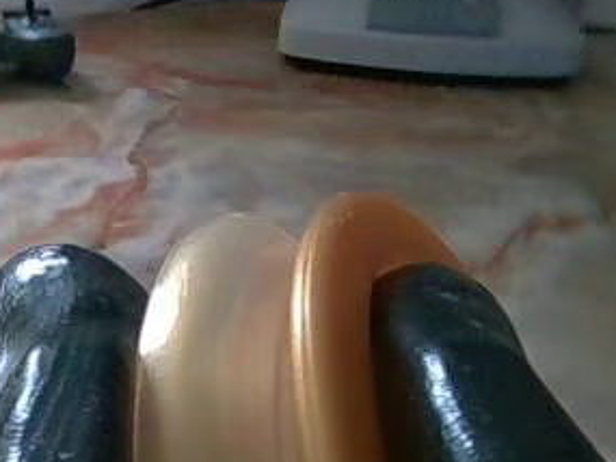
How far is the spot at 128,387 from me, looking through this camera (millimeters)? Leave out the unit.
75
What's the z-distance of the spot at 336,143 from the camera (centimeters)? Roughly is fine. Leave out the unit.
56
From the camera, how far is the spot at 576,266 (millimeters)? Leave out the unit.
425
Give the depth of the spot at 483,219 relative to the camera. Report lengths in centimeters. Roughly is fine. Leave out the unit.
47
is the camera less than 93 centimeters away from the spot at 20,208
yes
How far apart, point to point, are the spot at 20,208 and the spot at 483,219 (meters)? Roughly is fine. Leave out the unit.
0.24
